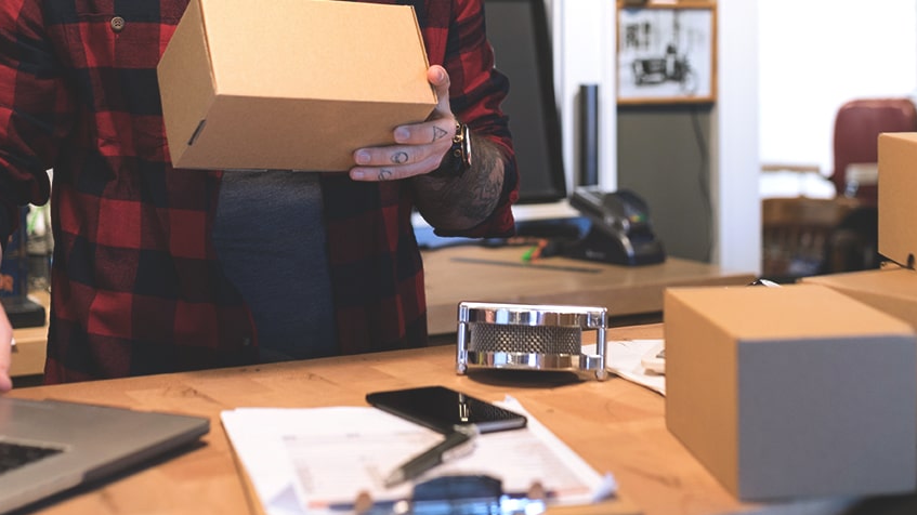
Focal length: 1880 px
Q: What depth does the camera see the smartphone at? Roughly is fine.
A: 141 cm
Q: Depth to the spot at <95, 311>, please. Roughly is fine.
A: 187 cm
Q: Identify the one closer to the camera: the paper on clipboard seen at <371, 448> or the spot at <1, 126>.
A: The paper on clipboard seen at <371, 448>
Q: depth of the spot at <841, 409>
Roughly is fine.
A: 123 cm
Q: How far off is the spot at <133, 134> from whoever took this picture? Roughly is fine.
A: 183 cm
